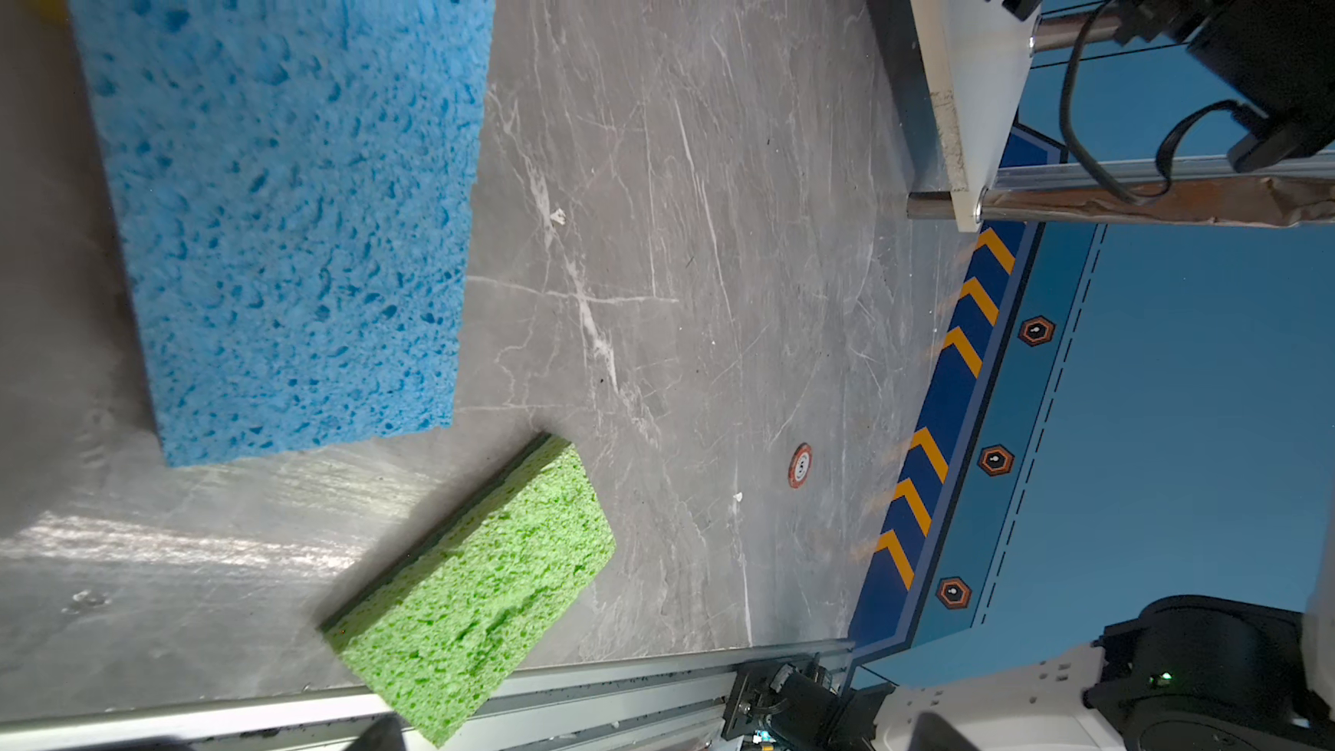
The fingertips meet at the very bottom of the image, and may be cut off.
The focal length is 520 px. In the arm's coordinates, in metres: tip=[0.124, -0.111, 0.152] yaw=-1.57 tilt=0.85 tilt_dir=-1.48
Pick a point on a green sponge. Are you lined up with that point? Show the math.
Green sponge: pixel (440, 630)
Going straight down, the gripper lands at: (342, 491)
Offset right in the image ≈ 0.017 m
Offset up in the image ≈ -0.058 m
Image right, in the arm's axes = (cos(yaw), sin(yaw)) = (cos(-1.57), sin(-1.57)) = (0.001, -1.000)
Image up, in the arm's axes = (-sin(yaw), cos(yaw)) = (1.000, 0.001)
Move = offset right × image right + offset up × image up = 0.017 × (0.001, -1.000) + (-0.058) × (1.000, 0.001) = (-0.058, -0.017) m
Goal = tip + move = (0.124, -0.111) + (-0.058, -0.017) = (0.066, -0.128) m
Distance to move = √((-0.058)² + (-0.017)²) = 0.060 m
Lined up (within 0.02 m)? 0.060 ≥ 0.02, so no
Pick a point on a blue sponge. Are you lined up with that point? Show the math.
Blue sponge: pixel (287, 120)
Going straight down, the gripper lands at: (342, 491)
Offset right in the image ≈ -0.004 m
Offset up in the image ≈ 0.102 m
Image right, in the arm's axes = (cos(yaw), sin(yaw)) = (cos(-1.57), sin(-1.57)) = (0.001, -1.000)
Image up, in the arm's axes = (-sin(yaw), cos(yaw)) = (1.000, 0.001)
Move = offset right × image right + offset up × image up = -0.004 × (0.001, -1.000) + 0.102 × (1.000, 0.001) = (0.102, 0.004) m
Goal = tip + move = (0.124, -0.111) + (0.102, 0.004) = (0.226, -0.107) m
Distance to move = √(0.102² + 0.004²) = 0.102 m
Lined up (within 0.02 m)? 0.102 ≥ 0.02, so no
